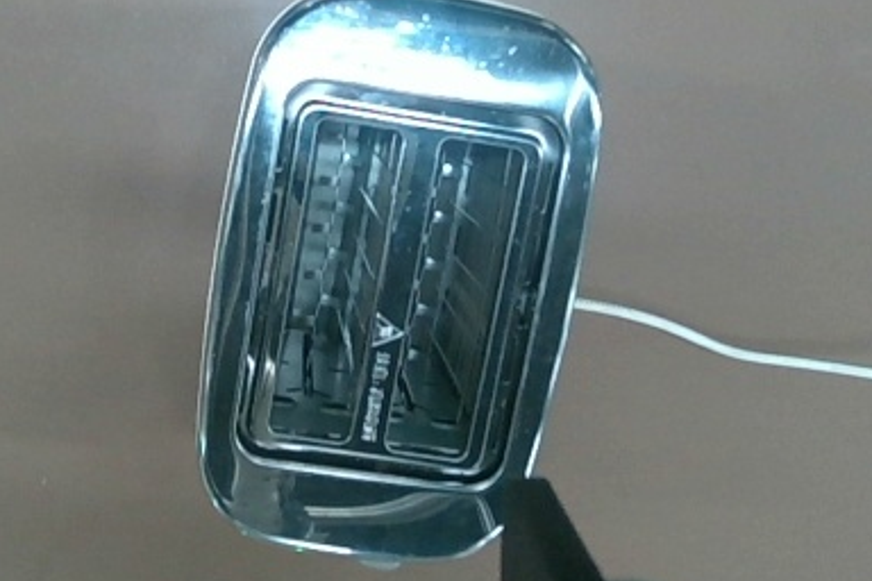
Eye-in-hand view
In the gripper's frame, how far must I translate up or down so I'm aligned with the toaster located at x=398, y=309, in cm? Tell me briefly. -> Go 2 centimetres down.
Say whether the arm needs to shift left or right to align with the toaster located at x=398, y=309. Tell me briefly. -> Pretty sure it's right.
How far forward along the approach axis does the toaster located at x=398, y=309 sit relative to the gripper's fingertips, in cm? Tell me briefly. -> Approximately 21 centimetres.
